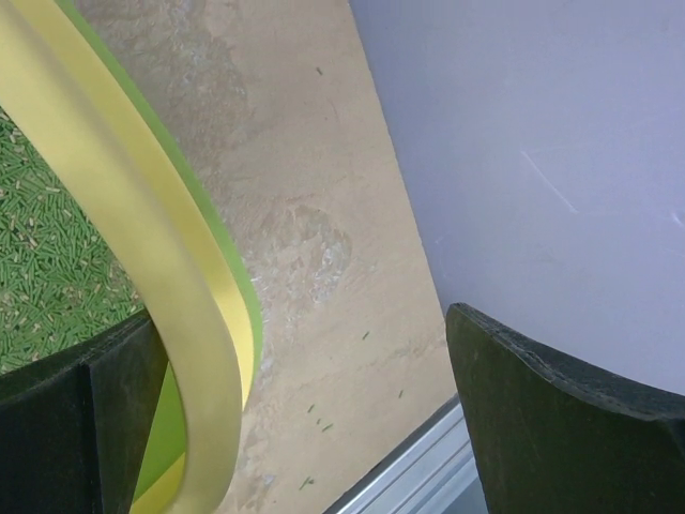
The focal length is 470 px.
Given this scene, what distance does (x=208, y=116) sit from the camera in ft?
0.943

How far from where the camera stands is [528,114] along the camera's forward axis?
0.308m

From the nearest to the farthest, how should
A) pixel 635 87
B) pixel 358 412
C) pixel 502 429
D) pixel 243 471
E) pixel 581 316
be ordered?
pixel 502 429
pixel 635 87
pixel 243 471
pixel 581 316
pixel 358 412

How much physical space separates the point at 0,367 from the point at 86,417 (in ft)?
0.635

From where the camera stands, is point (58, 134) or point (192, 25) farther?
point (192, 25)

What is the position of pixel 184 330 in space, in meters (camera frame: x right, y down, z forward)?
(-0.039, 0.018, 0.111)

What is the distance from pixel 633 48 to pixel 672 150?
57mm

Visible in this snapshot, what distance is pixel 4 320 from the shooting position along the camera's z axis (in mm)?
230

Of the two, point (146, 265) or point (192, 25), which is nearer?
point (146, 265)

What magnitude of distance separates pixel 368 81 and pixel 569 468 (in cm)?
32.5

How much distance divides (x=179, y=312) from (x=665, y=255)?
11.44 inches

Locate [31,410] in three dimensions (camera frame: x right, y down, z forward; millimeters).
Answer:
(-51, 25, 72)

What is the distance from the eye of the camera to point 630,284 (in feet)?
1.026

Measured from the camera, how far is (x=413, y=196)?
401 mm

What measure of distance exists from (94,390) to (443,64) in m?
0.315

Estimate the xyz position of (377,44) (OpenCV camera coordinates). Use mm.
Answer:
(25, -159, 352)

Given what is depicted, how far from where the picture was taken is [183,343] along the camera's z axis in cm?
11.2

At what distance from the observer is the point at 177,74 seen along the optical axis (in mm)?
274

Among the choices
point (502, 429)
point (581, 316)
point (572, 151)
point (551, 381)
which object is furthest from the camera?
point (581, 316)

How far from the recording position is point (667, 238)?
0.919ft

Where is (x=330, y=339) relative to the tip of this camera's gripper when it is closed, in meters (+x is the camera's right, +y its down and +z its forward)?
(0.001, 0.047, 0.212)

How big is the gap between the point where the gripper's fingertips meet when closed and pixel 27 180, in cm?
18.3

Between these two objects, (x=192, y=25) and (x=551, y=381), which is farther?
(x=192, y=25)

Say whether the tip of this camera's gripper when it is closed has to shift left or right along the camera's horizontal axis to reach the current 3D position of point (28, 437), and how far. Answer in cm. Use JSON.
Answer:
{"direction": "left", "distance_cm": 4.0}

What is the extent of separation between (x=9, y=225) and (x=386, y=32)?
28.1 centimetres

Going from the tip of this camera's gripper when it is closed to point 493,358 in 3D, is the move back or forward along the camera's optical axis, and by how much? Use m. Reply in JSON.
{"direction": "back", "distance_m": 0.035}

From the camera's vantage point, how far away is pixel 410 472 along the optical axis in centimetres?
42.6
